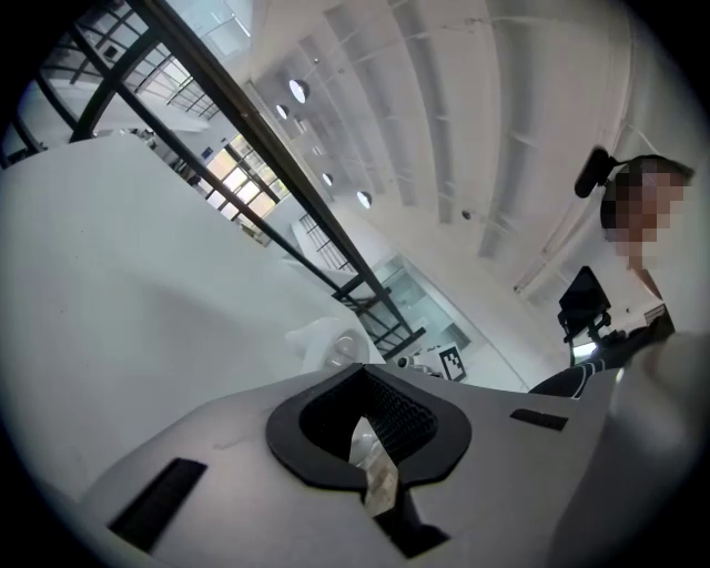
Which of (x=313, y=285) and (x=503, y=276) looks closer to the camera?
(x=313, y=285)

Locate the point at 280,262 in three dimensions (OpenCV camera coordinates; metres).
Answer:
(-0.310, -0.084, 0.620)

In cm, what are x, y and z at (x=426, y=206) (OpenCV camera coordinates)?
(221.3, -253.2, 503.1)

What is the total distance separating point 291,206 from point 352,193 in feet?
9.544

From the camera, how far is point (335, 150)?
19.270ft

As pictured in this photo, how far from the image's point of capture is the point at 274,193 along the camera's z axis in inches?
267.27

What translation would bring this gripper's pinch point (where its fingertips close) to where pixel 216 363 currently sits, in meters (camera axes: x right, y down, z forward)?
(-0.201, 0.055, 0.065)

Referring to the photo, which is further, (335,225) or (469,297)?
(469,297)

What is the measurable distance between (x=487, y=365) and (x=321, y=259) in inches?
252.53

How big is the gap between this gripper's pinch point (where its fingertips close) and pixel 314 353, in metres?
0.103

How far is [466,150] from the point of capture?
2519 mm

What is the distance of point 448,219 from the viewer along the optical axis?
15.450ft

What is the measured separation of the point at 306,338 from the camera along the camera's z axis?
0.201 meters

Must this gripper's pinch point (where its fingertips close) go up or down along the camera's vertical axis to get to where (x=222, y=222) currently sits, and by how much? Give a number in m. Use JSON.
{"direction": "up", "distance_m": 0.231}

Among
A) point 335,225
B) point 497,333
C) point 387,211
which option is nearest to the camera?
point 335,225

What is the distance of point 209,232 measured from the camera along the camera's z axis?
31.5cm

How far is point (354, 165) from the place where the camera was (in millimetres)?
5979

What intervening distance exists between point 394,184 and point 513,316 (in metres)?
5.341

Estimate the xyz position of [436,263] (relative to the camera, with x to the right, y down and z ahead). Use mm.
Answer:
(2232, -584, 4584)

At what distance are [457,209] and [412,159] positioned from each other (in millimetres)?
1872

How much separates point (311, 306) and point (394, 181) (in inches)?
233.76

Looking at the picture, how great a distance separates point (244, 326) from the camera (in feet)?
0.886

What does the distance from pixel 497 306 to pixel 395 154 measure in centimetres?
501.5

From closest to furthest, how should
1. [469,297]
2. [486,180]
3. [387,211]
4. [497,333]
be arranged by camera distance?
[486,180]
[497,333]
[469,297]
[387,211]

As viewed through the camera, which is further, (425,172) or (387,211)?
(387,211)

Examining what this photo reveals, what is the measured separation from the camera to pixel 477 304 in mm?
3656

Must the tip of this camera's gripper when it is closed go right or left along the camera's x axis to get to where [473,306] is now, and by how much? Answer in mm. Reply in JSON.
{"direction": "right", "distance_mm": 2812}
